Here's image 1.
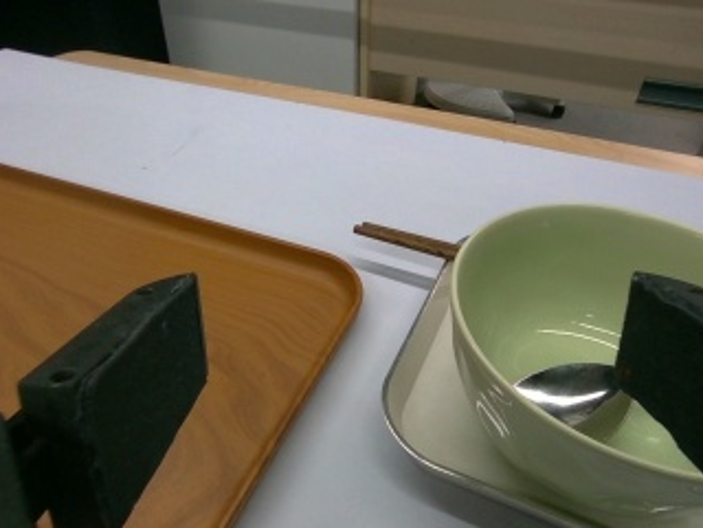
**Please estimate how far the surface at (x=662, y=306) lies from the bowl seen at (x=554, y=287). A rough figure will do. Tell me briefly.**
~13 cm

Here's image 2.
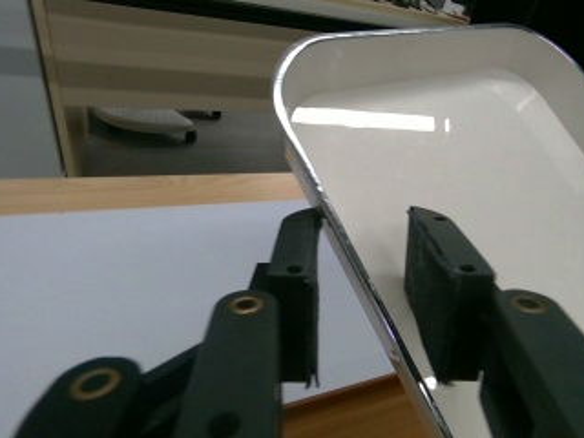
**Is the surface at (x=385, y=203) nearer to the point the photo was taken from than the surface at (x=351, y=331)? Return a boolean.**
True

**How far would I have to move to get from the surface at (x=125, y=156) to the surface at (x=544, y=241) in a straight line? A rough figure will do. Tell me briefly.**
My estimate is 173 cm.

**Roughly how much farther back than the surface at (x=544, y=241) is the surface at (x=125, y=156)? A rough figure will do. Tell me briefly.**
Around 152 cm deeper.

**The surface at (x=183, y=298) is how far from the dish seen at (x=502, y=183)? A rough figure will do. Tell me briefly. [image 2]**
They're about 22 cm apart.

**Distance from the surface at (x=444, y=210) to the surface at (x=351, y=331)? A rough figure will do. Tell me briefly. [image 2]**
Roughly 15 cm in a straight line.

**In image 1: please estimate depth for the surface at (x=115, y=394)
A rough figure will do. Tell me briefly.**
About 7 cm from the camera.

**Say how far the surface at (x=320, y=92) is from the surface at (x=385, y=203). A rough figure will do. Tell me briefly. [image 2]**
Looks like 6 cm.

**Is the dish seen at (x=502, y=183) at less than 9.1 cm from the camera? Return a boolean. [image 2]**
False

